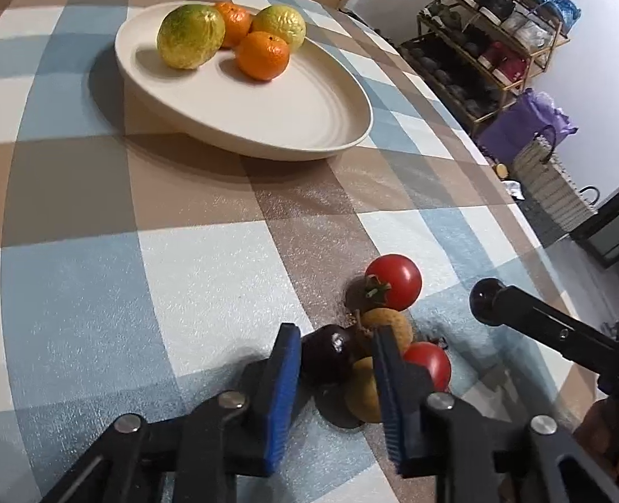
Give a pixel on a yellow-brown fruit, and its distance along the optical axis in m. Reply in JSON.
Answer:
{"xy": [363, 393], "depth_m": 0.124}

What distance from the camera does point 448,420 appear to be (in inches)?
2.69

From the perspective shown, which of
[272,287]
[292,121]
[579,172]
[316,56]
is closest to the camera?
[272,287]

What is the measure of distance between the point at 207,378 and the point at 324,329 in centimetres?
4.9

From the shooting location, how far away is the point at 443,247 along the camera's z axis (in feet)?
0.80

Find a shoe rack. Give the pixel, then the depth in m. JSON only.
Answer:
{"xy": [501, 28], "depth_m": 1.138}

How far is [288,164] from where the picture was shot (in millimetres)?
210

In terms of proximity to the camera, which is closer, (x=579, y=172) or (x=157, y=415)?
(x=157, y=415)

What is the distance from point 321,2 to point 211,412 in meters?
2.74

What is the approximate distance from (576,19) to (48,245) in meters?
1.88

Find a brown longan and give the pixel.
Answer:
[391, 331]

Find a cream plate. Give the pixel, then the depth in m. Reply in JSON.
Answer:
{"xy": [289, 118], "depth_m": 0.233}

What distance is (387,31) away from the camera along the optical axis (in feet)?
6.47

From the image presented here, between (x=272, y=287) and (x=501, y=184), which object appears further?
(x=501, y=184)

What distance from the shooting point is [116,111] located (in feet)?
0.54

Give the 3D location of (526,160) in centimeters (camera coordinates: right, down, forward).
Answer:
(72.1, -30.6, 96.6)

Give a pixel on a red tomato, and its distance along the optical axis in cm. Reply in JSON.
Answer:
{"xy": [394, 280], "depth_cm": 16.2}

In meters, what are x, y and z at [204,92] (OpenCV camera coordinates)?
(-0.071, -0.104, 0.204)

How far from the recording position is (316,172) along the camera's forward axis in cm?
21.9

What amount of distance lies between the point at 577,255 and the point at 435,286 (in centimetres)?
239.5

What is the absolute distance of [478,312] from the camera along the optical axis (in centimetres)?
16.0

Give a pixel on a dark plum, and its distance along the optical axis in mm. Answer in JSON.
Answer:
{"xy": [328, 353], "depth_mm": 124}

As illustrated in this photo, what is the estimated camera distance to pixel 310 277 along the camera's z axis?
0.17m
